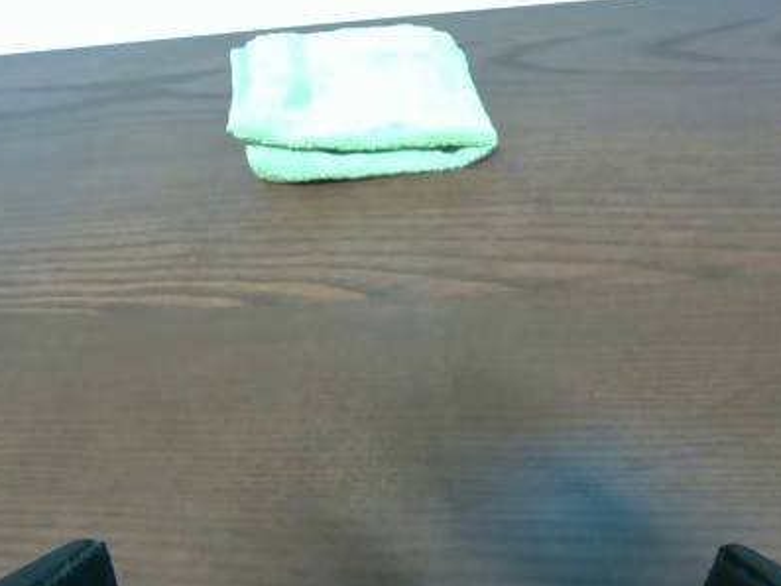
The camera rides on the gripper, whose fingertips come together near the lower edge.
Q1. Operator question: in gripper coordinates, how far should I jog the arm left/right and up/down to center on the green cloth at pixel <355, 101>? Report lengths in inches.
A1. 1.1 inches left / 1.5 inches up

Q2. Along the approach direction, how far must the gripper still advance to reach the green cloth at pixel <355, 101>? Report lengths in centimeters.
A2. ~33.2 centimeters

